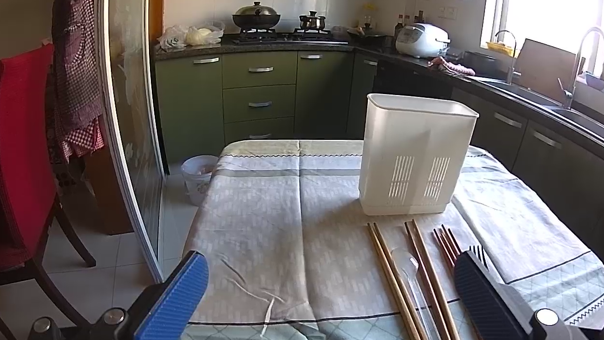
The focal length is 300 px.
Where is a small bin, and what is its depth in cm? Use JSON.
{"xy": [196, 170], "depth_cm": 157.5}
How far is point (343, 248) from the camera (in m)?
0.353
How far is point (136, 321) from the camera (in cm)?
6.5
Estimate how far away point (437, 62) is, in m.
1.246
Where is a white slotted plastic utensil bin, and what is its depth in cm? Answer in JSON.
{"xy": [416, 140], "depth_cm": 35.5}
